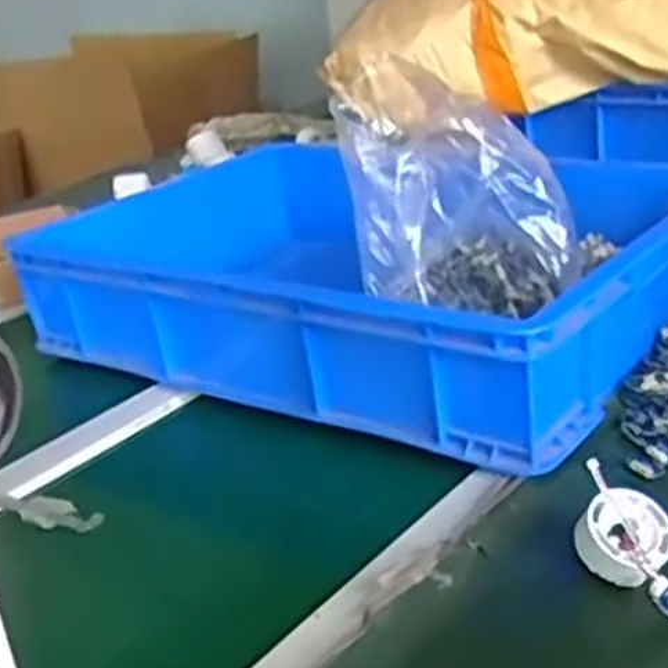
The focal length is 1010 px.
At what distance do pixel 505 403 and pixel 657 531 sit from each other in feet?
0.464

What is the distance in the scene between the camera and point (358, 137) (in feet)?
2.836

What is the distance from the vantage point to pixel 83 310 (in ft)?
3.143

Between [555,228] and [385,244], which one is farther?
[385,244]

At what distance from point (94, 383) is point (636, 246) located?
1.852 feet

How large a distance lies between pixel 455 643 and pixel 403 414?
23.8cm

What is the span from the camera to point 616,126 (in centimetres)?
135.0

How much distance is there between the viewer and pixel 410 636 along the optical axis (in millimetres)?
555

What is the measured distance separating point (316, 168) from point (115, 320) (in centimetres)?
42.4

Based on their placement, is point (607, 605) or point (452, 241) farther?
point (452, 241)

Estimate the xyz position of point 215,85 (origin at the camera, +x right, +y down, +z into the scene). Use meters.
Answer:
(-0.275, -0.576, 2.390)

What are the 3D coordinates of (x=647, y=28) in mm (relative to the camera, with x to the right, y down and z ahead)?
(391, -379, 1264)

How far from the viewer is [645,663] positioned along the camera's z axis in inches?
20.94

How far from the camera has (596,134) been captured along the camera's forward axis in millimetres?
1372

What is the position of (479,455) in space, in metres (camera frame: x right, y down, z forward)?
(0.105, 0.088, 0.721)

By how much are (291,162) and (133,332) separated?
42.0cm

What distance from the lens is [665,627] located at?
54.7 centimetres

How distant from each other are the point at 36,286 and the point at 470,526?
544 millimetres

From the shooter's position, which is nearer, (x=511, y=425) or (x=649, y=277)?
(x=511, y=425)

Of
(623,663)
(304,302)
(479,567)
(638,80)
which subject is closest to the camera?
(623,663)

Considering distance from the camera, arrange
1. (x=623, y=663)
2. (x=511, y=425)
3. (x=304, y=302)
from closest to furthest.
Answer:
(x=623, y=663) < (x=511, y=425) < (x=304, y=302)

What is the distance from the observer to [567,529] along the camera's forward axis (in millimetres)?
631

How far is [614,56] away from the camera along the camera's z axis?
1288 mm
